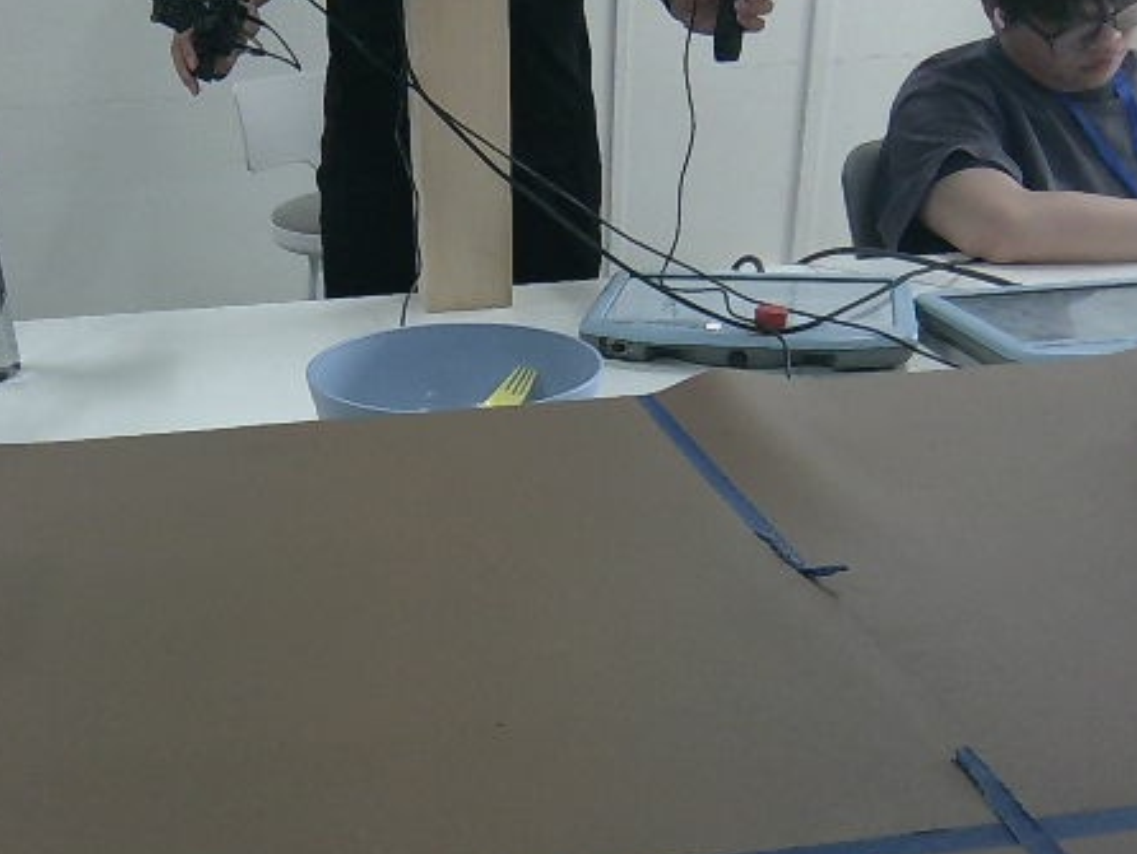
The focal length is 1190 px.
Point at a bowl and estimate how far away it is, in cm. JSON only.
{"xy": [427, 368], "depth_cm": 85.6}
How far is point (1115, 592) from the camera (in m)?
0.47
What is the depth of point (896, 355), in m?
1.01
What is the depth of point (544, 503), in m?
0.57
